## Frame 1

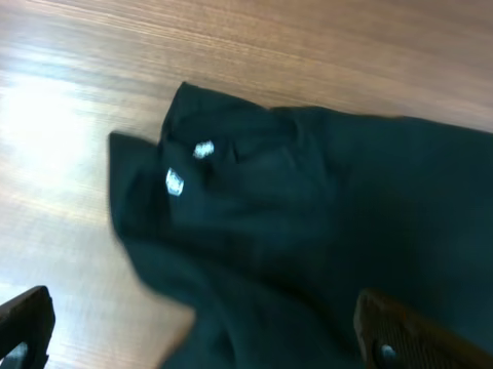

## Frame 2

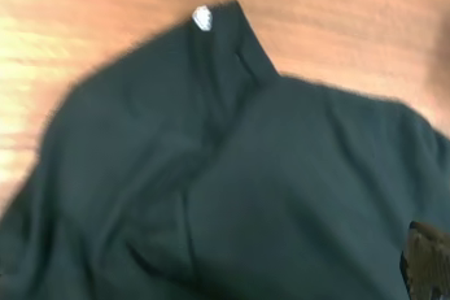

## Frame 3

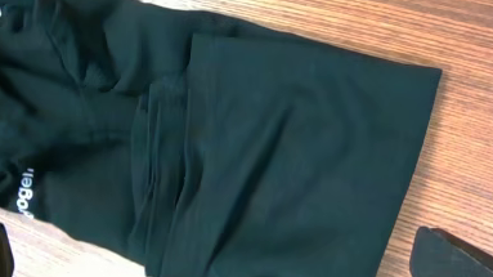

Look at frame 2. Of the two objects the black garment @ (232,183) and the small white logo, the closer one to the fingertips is the black garment.
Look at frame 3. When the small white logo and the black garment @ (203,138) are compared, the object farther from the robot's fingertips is the small white logo.
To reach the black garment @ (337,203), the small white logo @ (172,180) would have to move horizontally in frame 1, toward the right.
